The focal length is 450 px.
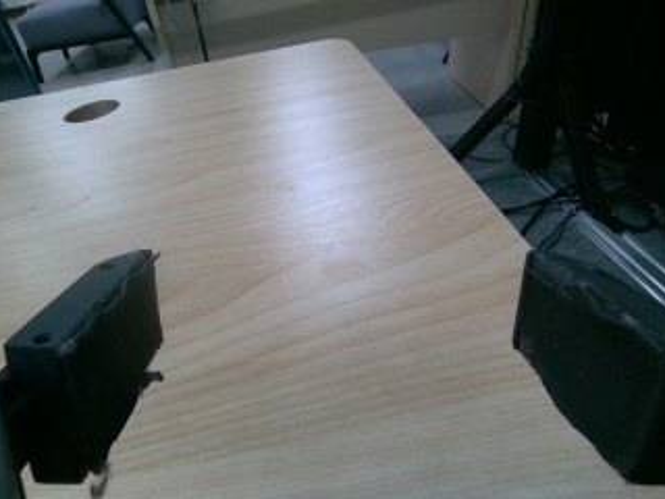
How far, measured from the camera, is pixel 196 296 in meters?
0.19

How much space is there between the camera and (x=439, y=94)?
199.7cm

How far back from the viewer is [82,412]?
6.4 cm

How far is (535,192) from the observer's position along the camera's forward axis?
134.3cm

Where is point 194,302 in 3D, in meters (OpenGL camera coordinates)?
(-0.058, -0.022, -0.186)

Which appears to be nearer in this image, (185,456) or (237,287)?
(185,456)

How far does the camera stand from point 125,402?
77 millimetres

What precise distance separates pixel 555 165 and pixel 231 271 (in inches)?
57.18

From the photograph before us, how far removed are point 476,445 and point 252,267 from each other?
114mm

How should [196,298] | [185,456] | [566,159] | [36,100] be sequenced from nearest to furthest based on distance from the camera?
[185,456] → [196,298] → [36,100] → [566,159]

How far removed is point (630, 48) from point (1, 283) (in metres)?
1.31

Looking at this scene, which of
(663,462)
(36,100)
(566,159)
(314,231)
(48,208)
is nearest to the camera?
(663,462)

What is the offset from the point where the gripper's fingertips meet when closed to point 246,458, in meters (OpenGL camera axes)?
(-0.026, -0.056, -0.020)

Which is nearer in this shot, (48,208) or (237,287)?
(237,287)

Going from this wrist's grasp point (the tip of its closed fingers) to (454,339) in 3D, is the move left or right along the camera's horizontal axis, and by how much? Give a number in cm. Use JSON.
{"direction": "right", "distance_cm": 4.1}

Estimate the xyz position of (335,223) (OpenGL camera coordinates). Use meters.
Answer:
(0.001, 0.013, -0.221)

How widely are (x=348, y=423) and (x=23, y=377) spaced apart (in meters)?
0.10

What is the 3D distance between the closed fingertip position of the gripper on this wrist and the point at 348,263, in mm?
85

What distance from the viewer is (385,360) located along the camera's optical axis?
15.6 centimetres

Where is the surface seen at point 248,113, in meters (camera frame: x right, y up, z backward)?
(-0.065, 0.104, -0.341)

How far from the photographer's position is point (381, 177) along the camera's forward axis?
248 millimetres

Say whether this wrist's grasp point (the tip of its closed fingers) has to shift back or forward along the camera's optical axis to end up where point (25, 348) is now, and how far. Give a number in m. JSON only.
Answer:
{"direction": "back", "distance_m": 0.054}

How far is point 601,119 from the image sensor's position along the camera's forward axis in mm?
1237

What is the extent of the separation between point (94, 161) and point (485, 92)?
179.7 cm

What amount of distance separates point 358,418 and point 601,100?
135.6 cm

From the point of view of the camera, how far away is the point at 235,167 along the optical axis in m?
0.28

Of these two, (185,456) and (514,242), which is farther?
(514,242)
